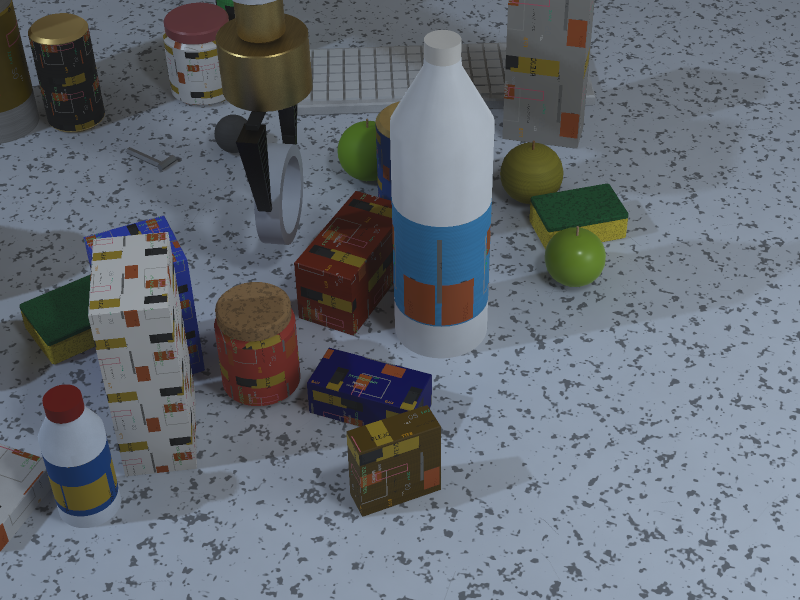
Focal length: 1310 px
Query: The box near (394, 460): how wide?
(A) 0.8 cm
(B) 7.8 cm
(C) 1.7 cm
(D) 3.6 cm
Result: B
Query: Which of the jar near (194, 52) and the box near (394, 460) is at the greater distance from the camera?
(A) the jar
(B) the box
Result: A
Query: Ignore everything else; how wide is the bottle near (77, 459)?
(A) 2.7 cm
(B) 9.2 cm
(C) 5.0 cm
Result: C
